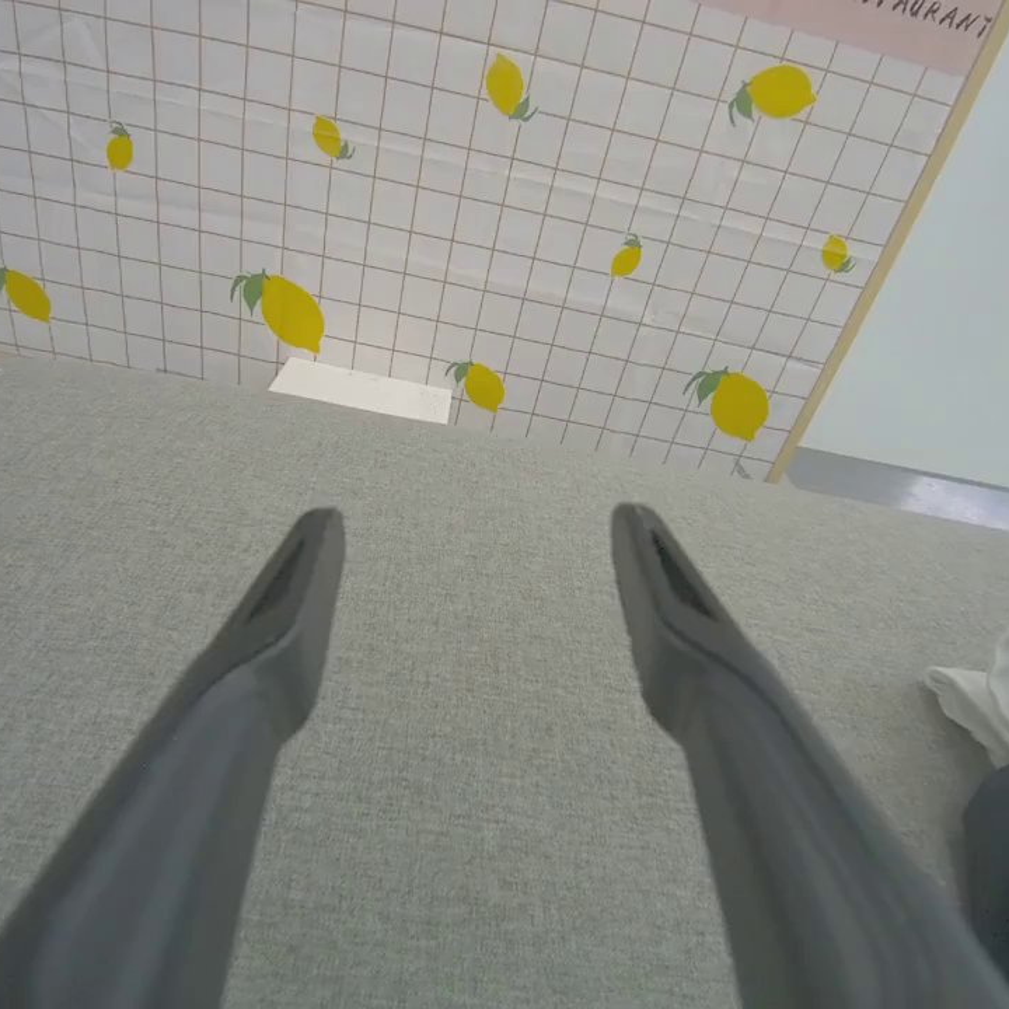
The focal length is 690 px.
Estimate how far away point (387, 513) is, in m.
0.317
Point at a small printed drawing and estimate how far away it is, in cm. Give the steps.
Pixel: (275, 296)
Edge pixels: (244, 274), (320, 339)
Span in pixels = √((320 − 244)² + (339 − 274)²) = 100 px
Real span ≈ 12.3 cm
Depth = focal length × real span ÷ span in pixels = 690 × 12.3 ÷ 100 = 84.9 cm
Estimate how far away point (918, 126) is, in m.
0.733
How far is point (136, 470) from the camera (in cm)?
31.4
